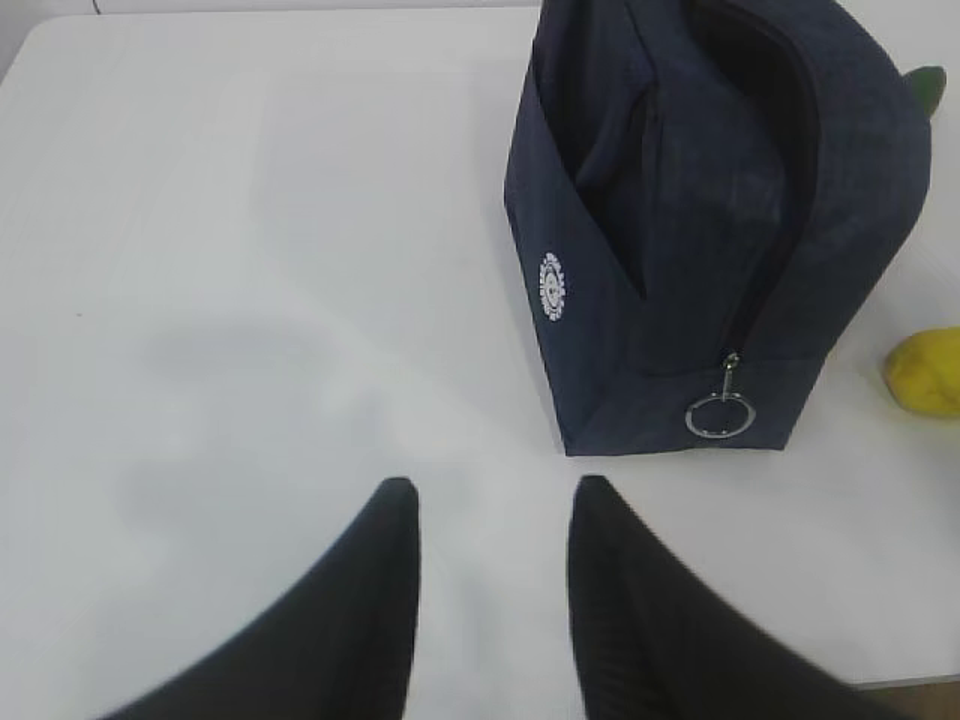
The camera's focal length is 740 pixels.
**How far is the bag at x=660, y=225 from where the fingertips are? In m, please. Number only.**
0.174

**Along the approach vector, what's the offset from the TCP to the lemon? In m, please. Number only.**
0.250

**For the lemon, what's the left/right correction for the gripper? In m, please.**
right: 0.226

